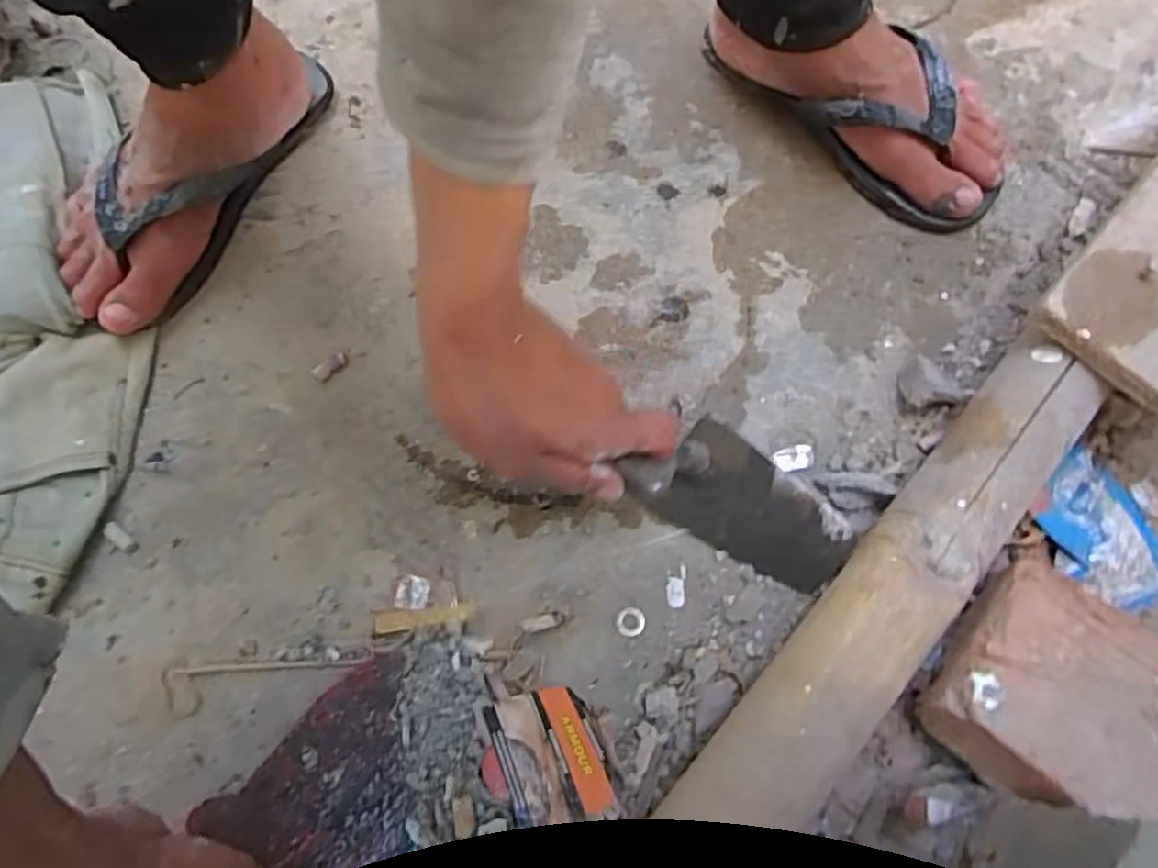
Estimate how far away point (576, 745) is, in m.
0.376
